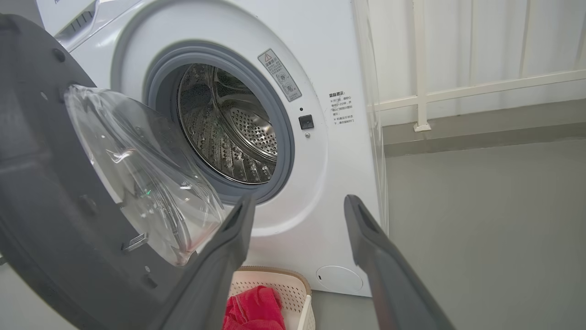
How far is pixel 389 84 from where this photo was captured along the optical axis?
0.933 m

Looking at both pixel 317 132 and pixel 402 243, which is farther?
pixel 402 243

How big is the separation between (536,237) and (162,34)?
913mm

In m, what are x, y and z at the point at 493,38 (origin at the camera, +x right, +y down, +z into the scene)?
(0.735, -0.457, 0.775)

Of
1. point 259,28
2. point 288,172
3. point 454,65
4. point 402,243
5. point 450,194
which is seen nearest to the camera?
point 259,28

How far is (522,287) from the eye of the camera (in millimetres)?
430

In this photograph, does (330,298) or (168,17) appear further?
(330,298)

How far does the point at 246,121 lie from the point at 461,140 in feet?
2.782

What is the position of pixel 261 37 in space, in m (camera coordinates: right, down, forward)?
(-0.043, -0.176, 0.307)

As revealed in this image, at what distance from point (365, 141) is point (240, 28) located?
23.7cm

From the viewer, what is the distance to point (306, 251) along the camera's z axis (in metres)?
0.472

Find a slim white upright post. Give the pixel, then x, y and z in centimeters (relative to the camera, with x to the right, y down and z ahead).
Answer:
(418, 68), at (47.8, -35.9, 83.3)

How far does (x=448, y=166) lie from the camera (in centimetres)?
85.4

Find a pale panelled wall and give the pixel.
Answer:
(503, 36)

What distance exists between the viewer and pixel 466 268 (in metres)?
0.504

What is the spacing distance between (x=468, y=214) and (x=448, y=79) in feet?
1.825

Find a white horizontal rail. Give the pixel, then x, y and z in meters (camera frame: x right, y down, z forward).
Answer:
(494, 84), at (0.786, -0.308, 0.835)

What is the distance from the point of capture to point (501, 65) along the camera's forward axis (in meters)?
0.807

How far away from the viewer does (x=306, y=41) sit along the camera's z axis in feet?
0.916

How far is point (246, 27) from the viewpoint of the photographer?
12.08 inches
